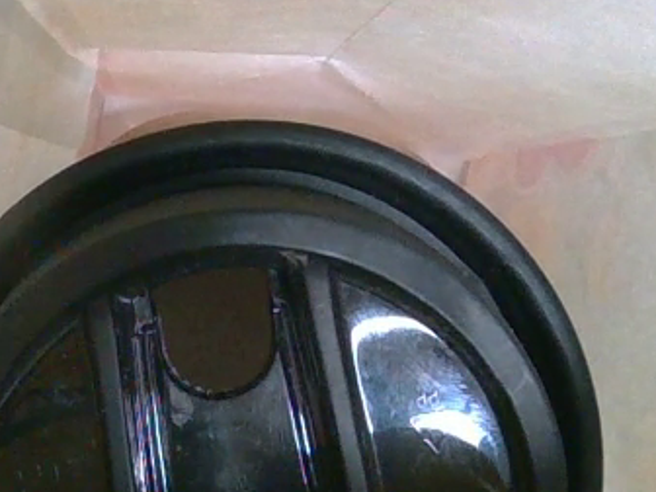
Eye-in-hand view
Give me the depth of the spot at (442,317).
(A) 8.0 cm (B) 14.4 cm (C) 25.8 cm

(A)

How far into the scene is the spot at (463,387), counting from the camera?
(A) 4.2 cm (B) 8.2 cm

(B)

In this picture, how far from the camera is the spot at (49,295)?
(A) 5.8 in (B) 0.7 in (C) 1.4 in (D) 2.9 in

(D)

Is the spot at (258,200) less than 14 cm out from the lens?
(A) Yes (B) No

(A)

